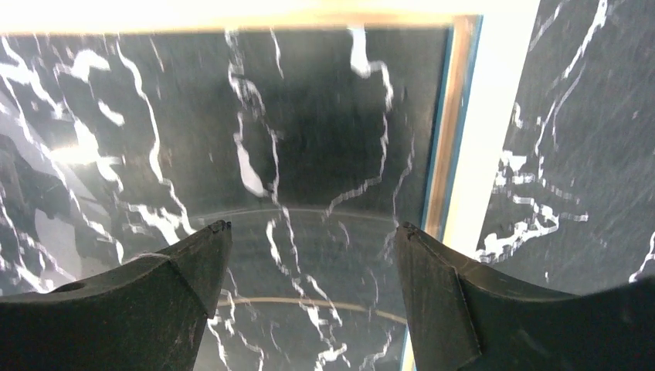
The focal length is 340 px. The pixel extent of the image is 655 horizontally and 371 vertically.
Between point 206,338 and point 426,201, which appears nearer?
point 426,201

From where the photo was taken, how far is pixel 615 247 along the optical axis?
0.548ft

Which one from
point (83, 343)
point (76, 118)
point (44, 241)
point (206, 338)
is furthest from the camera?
point (206, 338)

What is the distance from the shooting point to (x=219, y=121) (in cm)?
14.3

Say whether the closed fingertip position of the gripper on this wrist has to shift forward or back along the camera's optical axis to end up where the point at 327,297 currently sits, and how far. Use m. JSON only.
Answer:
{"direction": "forward", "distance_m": 0.045}

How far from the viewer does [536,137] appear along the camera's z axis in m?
0.140

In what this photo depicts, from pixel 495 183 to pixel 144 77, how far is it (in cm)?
15.8

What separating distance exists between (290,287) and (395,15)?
5.77 inches

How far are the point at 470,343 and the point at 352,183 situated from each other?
0.303 feet

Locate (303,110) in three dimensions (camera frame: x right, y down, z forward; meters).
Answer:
(-0.010, -0.032, 0.139)

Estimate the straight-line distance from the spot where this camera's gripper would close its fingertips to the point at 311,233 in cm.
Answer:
2.3

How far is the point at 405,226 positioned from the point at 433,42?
71 mm

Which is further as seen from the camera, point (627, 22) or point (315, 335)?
point (315, 335)

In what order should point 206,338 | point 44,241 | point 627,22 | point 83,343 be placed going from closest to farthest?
1. point 83,343
2. point 627,22
3. point 44,241
4. point 206,338

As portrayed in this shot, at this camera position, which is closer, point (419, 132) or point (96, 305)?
point (96, 305)

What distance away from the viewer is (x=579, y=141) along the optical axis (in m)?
0.140

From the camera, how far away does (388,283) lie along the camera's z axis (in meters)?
0.186

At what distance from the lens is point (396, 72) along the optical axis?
0.130 metres

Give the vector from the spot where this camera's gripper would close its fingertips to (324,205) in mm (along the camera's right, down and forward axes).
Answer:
(6, -10, 13)

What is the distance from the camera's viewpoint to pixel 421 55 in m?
0.126

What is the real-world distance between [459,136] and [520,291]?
3.36 inches

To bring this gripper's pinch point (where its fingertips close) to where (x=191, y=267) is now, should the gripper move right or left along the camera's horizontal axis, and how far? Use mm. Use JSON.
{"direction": "left", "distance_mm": 35}

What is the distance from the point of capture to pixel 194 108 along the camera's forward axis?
141 millimetres

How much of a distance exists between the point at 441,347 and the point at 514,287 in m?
0.030

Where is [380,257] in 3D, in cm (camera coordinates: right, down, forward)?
(2.8, 3.6, 17.7)

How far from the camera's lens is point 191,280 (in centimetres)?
10.5

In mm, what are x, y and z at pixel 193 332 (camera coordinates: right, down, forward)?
(-43, 46, 107)
